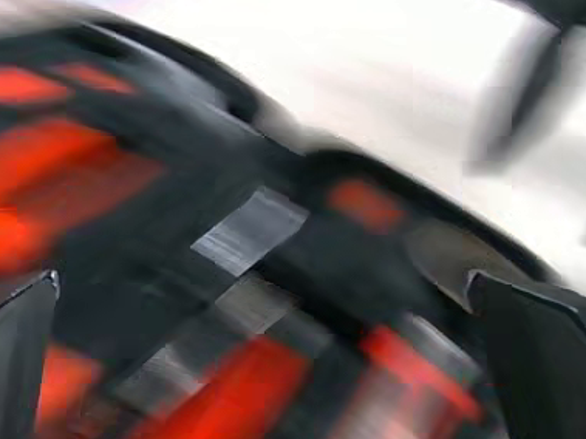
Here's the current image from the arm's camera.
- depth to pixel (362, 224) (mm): 249
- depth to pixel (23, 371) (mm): 80
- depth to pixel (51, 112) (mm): 228
